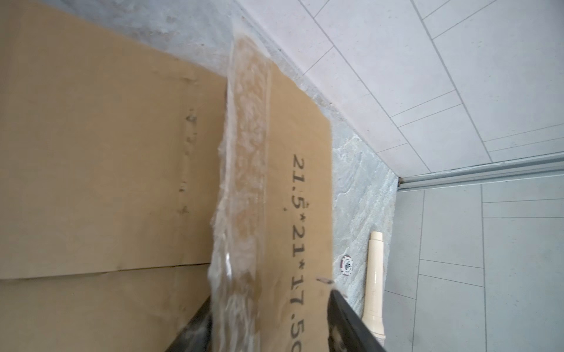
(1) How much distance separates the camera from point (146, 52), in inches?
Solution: 4.0 inches
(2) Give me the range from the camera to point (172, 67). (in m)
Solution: 0.107 meters
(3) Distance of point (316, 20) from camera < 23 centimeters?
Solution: no
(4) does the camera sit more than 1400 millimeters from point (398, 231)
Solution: no
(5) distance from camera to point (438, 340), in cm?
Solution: 44.2 centimeters
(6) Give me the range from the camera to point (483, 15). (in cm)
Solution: 28.4 centimeters
